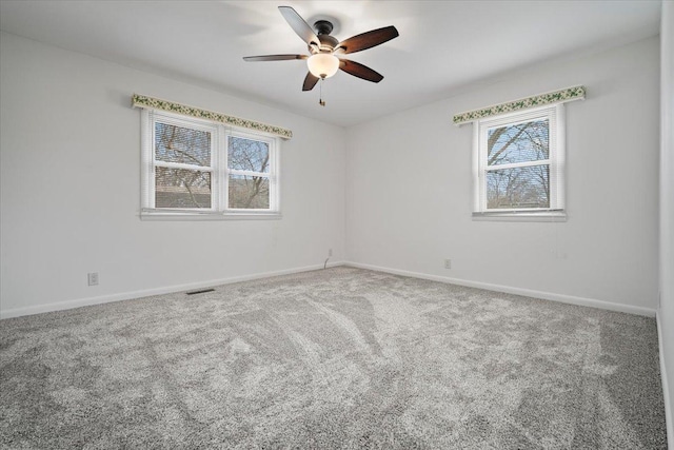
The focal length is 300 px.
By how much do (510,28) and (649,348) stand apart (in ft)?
8.68

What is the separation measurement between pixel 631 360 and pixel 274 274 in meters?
3.86

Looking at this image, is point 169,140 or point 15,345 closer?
point 15,345

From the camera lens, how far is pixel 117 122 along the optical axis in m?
3.21

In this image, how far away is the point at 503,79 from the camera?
354cm

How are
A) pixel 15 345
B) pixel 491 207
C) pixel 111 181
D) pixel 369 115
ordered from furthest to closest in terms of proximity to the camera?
pixel 369 115
pixel 491 207
pixel 111 181
pixel 15 345

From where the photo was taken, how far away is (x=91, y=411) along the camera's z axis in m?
1.37

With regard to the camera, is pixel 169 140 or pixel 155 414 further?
pixel 169 140

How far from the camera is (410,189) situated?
179 inches

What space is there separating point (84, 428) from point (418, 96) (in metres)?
4.39

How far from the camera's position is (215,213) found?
3.95 m

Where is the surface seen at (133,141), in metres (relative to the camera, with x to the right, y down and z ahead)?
(-2.26, -0.92, 3.31)

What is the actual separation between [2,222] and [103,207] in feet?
2.39

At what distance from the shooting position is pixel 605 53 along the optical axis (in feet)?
9.54

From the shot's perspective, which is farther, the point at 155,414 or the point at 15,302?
the point at 15,302

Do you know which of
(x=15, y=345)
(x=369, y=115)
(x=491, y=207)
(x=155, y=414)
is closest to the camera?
(x=155, y=414)

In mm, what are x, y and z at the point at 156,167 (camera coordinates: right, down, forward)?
(-2106, -676, 3482)

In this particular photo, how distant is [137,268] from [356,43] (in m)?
3.20

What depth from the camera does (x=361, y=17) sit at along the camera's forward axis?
2443 millimetres

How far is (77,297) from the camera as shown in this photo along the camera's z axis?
2.98 m

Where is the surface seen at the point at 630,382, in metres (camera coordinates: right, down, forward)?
(1.57, 0.84, 1.60)

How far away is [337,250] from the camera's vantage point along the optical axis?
5.48m

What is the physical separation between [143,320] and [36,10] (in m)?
2.64
